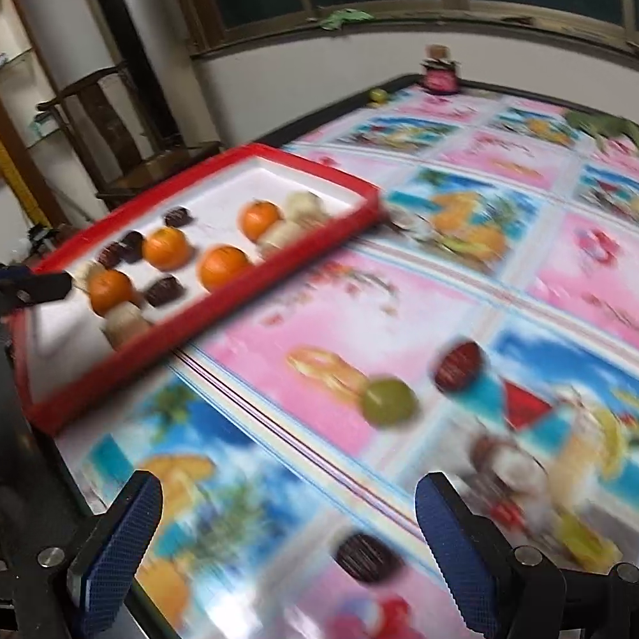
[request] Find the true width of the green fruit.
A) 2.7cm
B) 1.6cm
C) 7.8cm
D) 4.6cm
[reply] A
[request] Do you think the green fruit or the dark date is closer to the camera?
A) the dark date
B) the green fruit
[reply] A
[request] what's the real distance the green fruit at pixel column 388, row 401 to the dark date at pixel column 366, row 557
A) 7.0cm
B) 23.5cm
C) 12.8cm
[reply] A
